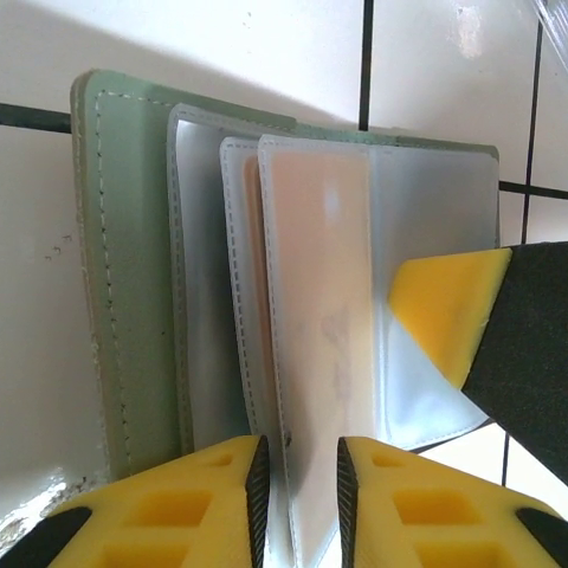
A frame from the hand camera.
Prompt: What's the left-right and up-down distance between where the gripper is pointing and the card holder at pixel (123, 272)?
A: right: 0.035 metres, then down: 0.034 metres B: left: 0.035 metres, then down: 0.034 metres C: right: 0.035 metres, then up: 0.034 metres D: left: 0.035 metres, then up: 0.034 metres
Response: D

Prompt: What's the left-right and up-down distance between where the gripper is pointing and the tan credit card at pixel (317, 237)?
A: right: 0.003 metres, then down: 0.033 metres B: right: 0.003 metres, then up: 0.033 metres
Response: B

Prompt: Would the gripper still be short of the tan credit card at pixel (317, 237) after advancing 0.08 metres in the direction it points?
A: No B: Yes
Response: A

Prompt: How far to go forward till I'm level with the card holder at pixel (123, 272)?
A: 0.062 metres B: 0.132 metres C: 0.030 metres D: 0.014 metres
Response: D

